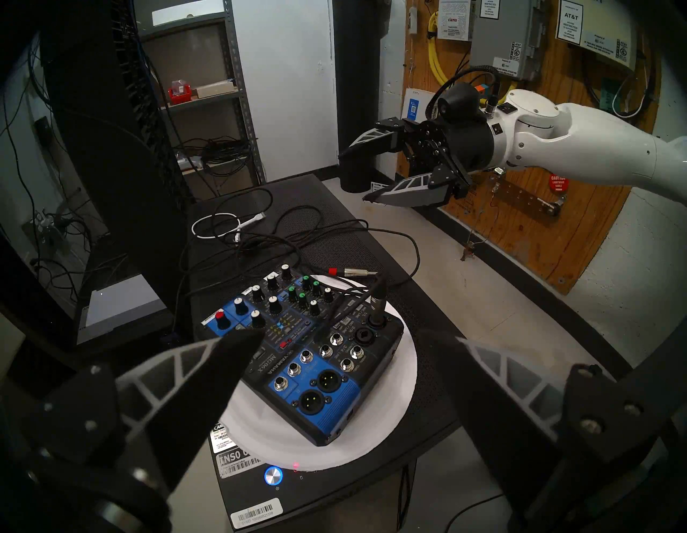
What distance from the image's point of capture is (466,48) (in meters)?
0.911

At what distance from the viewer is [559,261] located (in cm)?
95.3

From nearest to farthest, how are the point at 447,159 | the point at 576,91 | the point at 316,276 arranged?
1. the point at 447,159
2. the point at 316,276
3. the point at 576,91

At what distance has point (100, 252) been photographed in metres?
1.097

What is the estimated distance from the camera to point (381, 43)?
1327 millimetres

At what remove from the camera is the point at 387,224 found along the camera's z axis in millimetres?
1596

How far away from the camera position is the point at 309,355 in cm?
24.9

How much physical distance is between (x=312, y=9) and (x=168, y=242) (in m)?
1.607

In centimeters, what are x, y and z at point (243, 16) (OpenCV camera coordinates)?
(-52.3, -132.4, 113.6)

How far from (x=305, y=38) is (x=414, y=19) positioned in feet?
2.177

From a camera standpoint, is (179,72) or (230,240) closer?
(230,240)

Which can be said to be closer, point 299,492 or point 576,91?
point 299,492

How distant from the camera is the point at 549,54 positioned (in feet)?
2.131

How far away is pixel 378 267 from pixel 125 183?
0.487 metres

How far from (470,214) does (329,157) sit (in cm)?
112.9

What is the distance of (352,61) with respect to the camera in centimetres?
133.8

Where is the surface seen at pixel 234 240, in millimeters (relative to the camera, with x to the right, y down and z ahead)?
(-204, -48, 487)

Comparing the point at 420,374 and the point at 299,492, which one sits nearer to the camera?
the point at 299,492

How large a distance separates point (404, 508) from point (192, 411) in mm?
883

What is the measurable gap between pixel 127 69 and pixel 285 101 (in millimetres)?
1326

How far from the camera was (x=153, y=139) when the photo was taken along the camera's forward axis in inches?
20.05

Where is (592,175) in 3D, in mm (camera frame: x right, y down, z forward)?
(325, -116, 278)

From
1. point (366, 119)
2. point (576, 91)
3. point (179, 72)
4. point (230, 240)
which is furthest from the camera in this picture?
point (366, 119)
